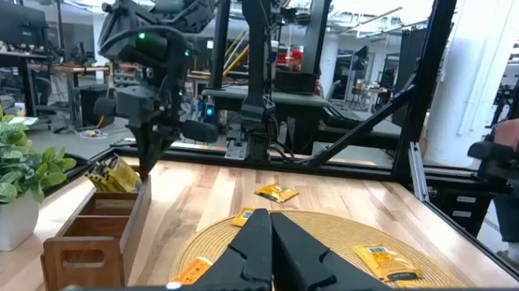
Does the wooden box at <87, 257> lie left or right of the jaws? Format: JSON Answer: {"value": "left"}
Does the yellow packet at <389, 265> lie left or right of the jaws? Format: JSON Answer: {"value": "right"}
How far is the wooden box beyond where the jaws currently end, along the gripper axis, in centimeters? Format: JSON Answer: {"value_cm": 17.1}
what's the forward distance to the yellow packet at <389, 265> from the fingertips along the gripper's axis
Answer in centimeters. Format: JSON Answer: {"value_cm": 16.9}
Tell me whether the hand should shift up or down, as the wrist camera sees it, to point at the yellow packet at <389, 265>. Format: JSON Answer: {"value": "down"}
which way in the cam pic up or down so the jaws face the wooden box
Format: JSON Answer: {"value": "down"}
